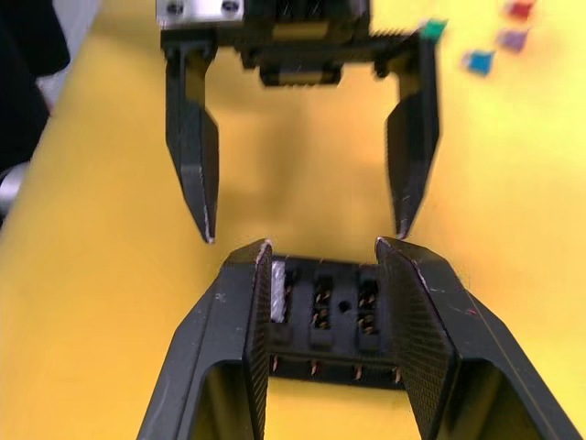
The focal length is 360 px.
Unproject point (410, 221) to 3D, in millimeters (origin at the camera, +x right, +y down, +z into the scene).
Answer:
(46, 1, 139)

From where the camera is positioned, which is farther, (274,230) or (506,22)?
(506,22)

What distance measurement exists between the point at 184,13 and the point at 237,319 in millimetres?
117

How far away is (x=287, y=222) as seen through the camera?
180mm

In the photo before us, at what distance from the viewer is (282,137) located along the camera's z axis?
200 mm

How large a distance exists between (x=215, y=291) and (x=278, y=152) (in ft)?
0.449

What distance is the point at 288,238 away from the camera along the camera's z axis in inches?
6.92

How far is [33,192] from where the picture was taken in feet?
0.600

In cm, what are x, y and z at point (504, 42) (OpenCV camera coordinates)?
(14.8, -12.4, 24.8)

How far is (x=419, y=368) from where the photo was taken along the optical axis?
7.1 centimetres

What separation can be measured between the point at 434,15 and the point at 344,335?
24.4cm

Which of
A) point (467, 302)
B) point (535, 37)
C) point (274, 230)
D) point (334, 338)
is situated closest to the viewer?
point (467, 302)

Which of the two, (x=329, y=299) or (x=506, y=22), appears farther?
(x=506, y=22)

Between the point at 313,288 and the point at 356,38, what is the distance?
100mm

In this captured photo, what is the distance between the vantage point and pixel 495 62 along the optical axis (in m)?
0.240

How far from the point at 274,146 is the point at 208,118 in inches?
2.45

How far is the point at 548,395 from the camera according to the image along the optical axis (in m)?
0.055

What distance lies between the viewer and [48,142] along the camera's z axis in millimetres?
197

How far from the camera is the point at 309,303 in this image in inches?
5.44

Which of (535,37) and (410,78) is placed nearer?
(410,78)

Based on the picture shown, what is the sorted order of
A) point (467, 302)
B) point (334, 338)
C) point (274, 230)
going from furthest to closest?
point (274, 230) > point (334, 338) > point (467, 302)

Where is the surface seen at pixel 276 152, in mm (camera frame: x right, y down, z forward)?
(-9, -37, 196)

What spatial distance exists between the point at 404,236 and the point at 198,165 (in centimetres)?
8.3
